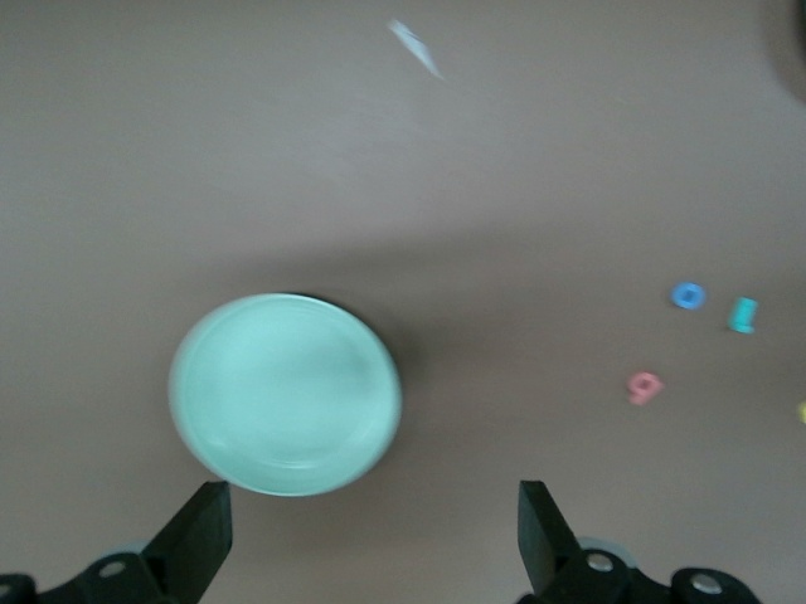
[request] how far in front of the tool tip is the green plate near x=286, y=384, along the approach
In centimetres, please. Format: JSON
[reply] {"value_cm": 29.1}
[request] Sideways adjustment for the green plate? In centimetres, please. Format: JSON Positive means left.
[reply] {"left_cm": 10.3}
